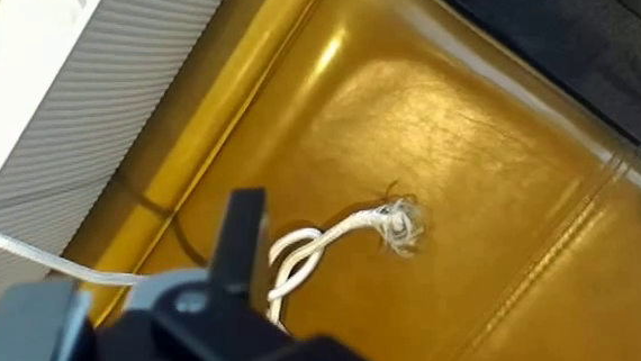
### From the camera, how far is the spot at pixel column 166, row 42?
About 50.4 centimeters from the camera.

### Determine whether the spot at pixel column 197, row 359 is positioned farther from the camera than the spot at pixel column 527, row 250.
No.

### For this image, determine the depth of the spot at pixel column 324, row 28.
The spot at pixel column 324, row 28 sits about 54.9 centimeters away.

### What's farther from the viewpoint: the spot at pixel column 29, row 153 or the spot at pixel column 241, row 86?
The more distant is the spot at pixel column 241, row 86.

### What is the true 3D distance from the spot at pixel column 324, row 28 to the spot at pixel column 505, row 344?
Roughly 24.6 centimeters.

